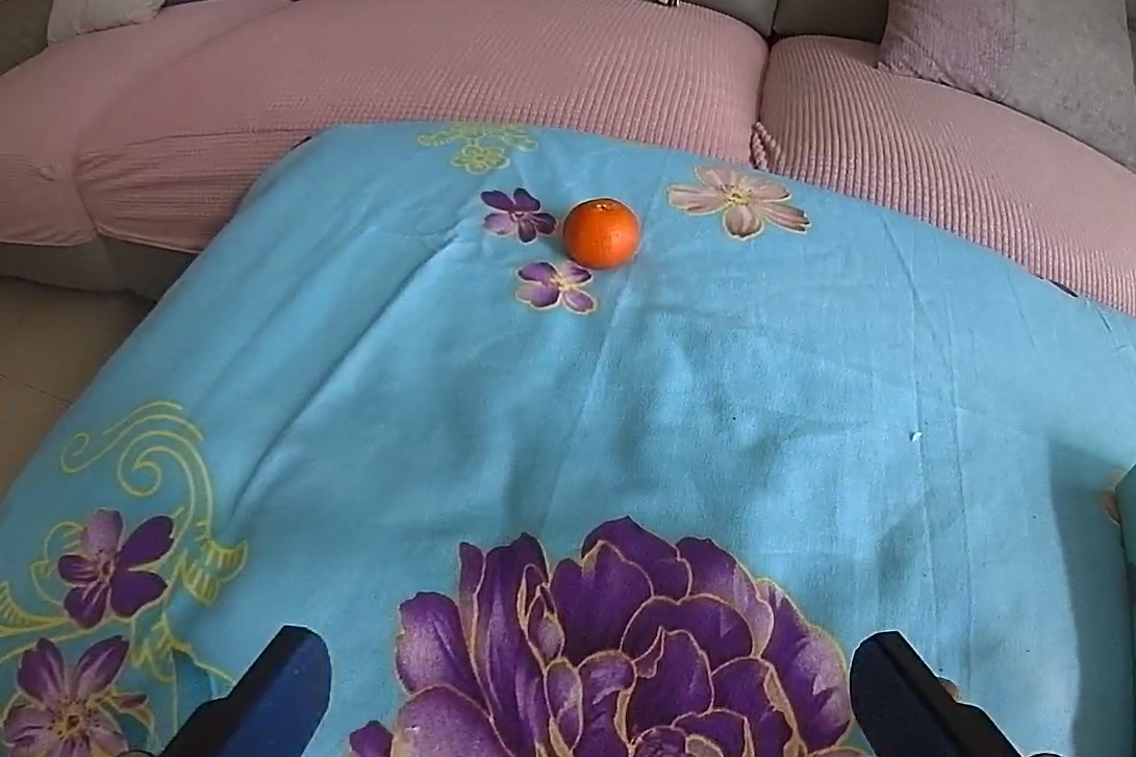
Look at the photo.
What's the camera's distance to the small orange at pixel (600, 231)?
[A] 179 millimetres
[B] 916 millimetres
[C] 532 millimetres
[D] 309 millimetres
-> D
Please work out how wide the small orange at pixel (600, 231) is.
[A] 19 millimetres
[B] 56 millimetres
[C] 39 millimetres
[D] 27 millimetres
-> C
